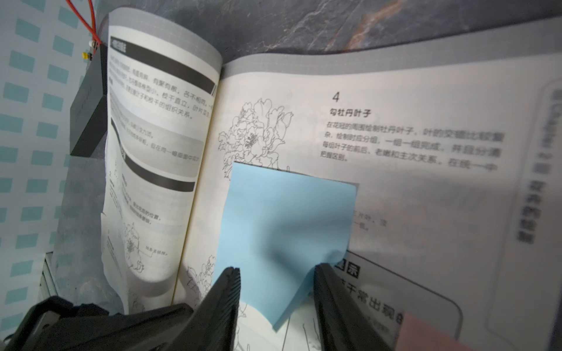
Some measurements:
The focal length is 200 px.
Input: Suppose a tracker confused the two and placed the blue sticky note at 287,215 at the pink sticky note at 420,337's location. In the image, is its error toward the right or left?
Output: right
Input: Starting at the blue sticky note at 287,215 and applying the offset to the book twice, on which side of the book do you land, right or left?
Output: right
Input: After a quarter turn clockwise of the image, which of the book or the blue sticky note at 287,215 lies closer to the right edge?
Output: the book
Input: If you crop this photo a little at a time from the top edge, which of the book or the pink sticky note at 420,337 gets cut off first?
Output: the book
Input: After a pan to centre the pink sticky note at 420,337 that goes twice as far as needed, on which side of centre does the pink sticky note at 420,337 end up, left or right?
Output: left
